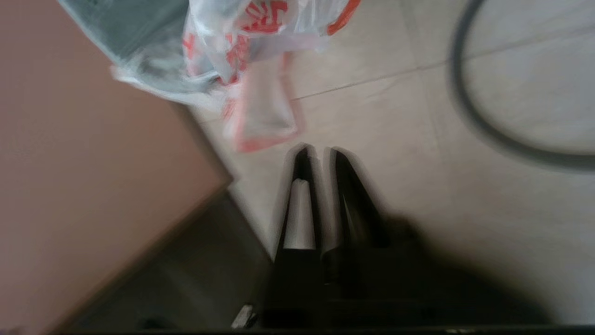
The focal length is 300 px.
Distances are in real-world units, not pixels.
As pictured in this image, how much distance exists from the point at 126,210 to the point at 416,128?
65.2 cm

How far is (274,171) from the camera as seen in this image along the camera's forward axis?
76.6 cm

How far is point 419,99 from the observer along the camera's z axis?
1.366ft

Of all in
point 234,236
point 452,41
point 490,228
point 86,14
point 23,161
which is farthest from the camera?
point 234,236

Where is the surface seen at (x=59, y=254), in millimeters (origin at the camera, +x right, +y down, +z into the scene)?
(-489, 177, 610)

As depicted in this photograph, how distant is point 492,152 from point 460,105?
78mm

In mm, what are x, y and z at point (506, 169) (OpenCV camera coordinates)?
(281, 2, 397)

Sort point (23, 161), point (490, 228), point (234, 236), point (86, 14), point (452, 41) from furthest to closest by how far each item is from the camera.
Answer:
point (234, 236) → point (23, 161) → point (490, 228) → point (452, 41) → point (86, 14)

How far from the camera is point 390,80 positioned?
1.399 feet

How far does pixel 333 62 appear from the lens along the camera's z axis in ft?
1.536

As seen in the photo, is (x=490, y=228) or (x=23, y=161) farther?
(x=23, y=161)

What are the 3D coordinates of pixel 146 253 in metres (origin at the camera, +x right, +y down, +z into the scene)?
(-0.377, 0.213, 0.744)

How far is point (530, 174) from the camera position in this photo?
0.381 metres

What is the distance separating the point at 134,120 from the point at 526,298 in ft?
2.880

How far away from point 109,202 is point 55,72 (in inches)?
11.52

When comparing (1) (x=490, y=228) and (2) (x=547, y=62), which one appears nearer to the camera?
(2) (x=547, y=62)

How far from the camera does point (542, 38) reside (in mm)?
299

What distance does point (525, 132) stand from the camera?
1.169ft

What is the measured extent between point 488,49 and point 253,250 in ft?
3.395

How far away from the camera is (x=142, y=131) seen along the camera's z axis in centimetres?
73.0

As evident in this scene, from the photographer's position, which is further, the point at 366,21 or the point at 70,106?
the point at 70,106

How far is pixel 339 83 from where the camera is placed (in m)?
0.485

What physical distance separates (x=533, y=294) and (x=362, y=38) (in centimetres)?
49.4
